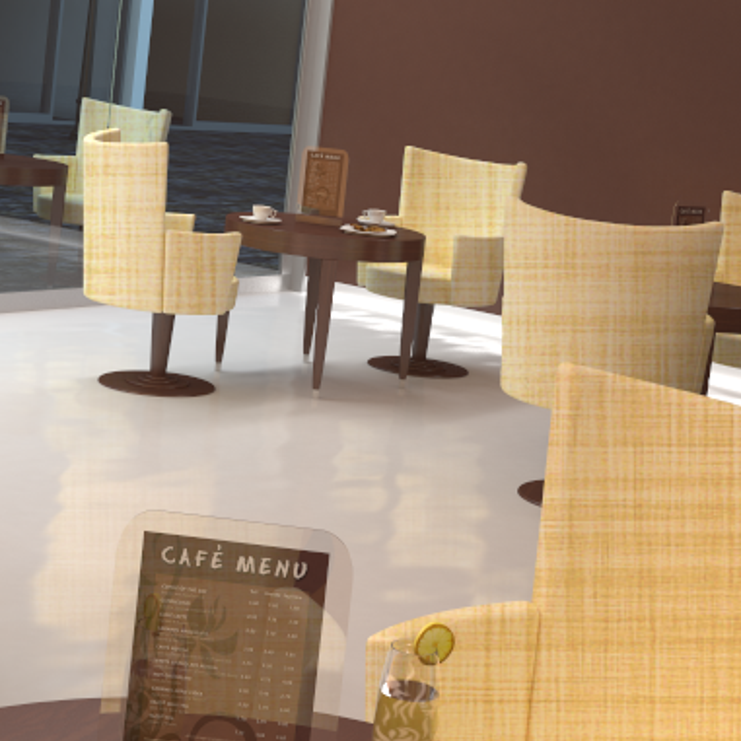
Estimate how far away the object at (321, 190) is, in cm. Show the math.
Opposite edges: (327, 148), (321, 218)
Real size ≈ 30.7 cm
Size in pixels = √((327 - 321)² + (218 - 148)²) = 70 px
Focal length ≈ 1720 px
Distance = focal length × real size / size in pixels = 1720 × 30.7 / 70 = 754.3 cm
